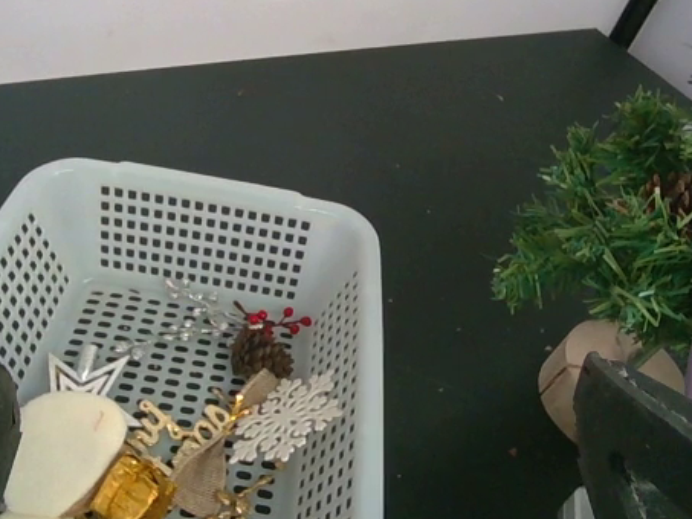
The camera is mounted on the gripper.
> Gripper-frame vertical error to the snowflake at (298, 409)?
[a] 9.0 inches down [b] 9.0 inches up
a
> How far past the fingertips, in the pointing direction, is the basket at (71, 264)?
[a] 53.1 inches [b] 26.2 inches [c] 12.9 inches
c
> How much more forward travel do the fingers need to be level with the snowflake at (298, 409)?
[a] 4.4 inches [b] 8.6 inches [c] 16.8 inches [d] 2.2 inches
b
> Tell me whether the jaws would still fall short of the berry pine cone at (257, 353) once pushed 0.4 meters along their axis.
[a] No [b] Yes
a
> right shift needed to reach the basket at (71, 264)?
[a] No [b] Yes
a
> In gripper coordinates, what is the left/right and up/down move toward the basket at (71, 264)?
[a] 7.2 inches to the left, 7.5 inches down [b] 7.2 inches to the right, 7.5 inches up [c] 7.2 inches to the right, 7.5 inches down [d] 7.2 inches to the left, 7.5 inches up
a
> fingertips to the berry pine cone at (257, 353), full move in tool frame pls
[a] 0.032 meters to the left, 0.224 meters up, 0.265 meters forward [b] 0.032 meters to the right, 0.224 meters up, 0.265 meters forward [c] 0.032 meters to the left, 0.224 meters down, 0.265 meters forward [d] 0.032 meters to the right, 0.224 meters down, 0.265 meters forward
c
